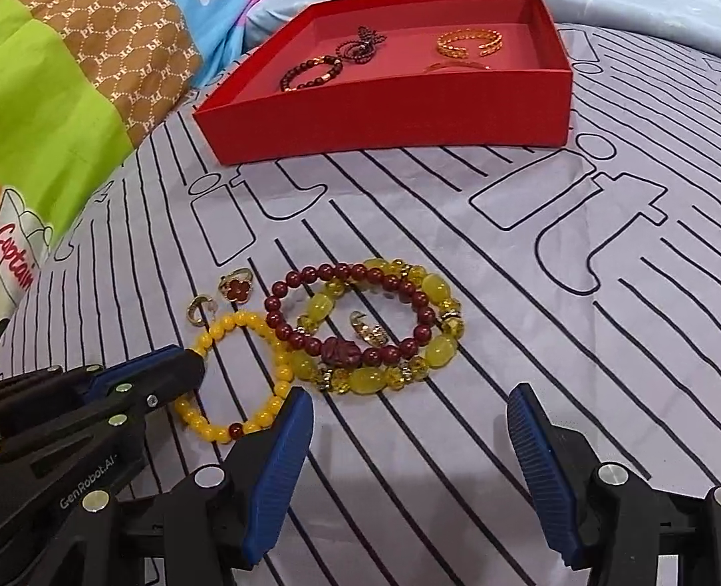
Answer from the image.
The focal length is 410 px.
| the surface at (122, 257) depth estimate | 26.0 cm. |
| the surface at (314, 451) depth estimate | 15.2 cm. |
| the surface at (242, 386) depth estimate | 17.7 cm. |
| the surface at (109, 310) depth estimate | 23.4 cm. |
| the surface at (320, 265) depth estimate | 20.4 cm. |
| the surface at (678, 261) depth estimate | 14.9 cm. |
